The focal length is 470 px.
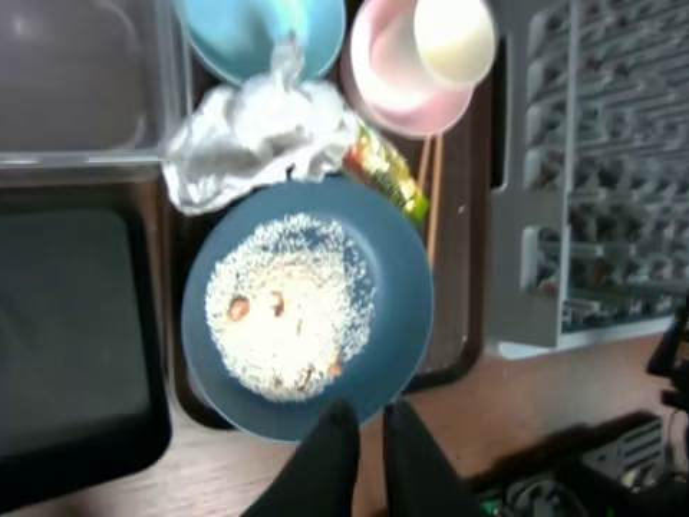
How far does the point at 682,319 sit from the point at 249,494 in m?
0.386

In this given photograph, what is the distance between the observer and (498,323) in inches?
17.87

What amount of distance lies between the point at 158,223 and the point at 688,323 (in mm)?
425

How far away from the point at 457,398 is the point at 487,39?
339 millimetres

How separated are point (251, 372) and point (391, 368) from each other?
11.8 cm

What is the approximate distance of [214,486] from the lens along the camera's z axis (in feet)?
1.228

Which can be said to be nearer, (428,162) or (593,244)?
(428,162)

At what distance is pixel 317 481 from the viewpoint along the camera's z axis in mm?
61

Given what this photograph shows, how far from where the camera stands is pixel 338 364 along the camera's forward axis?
41.2cm

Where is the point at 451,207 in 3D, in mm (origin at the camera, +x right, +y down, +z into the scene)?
(105, -50, 452)

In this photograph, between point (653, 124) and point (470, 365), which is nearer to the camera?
point (470, 365)

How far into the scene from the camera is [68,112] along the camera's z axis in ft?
1.016

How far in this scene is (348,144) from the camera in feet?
1.166

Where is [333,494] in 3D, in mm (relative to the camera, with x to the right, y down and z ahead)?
(-1, 32, 63)

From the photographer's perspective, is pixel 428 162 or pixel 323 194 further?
pixel 428 162

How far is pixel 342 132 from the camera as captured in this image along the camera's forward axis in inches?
13.74

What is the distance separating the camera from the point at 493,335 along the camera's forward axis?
18.21 inches
